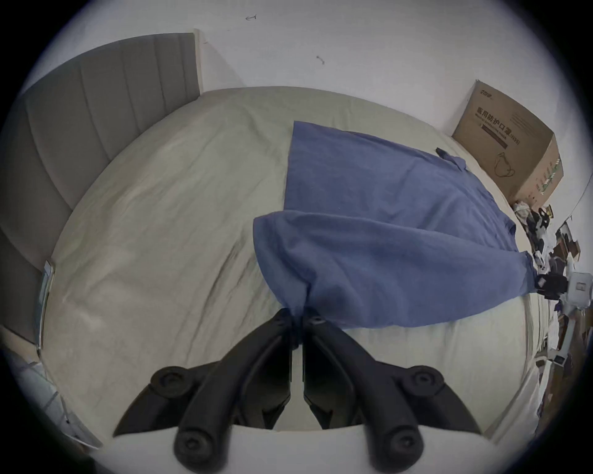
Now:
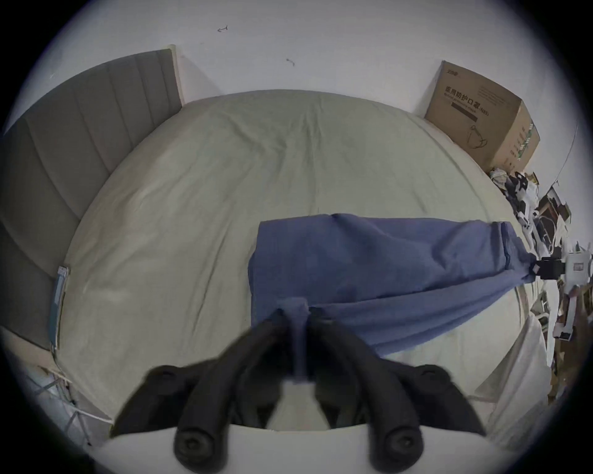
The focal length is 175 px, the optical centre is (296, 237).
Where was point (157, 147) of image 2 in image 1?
[164, 136]
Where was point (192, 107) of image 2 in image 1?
[209, 96]
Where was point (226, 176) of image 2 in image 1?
[231, 182]
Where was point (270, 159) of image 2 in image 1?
[289, 165]
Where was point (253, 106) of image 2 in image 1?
[275, 101]
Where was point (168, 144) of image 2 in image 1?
[175, 133]
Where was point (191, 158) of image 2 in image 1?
[195, 153]
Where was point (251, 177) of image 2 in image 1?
[262, 186]
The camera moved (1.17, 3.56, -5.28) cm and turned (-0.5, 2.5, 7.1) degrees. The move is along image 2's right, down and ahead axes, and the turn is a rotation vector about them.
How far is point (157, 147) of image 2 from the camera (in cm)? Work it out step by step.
Match in image 1: (164, 136)
Lens distortion: too large to triangulate
Estimated depth: about 32.8 cm
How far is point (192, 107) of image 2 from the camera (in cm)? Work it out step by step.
Match in image 1: (209, 96)
Lens distortion: too large to triangulate
Estimated depth: about 56.0 cm
